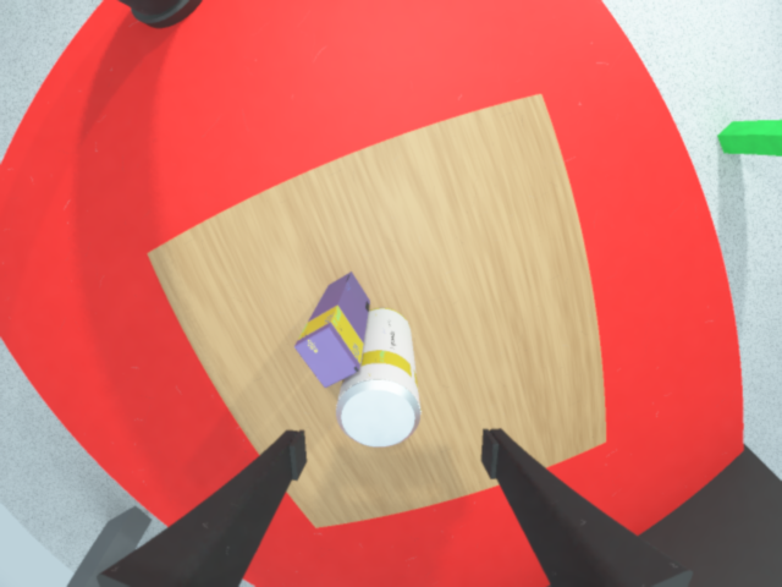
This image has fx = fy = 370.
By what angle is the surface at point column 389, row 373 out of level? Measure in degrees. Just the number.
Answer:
90
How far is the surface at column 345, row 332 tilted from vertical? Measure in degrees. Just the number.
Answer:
0
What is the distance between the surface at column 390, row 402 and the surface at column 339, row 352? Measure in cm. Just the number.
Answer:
4.3
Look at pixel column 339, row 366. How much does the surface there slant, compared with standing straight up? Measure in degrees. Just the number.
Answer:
90
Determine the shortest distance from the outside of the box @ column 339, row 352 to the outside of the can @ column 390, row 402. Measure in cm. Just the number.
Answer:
0.6
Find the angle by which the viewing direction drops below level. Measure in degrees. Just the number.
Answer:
72
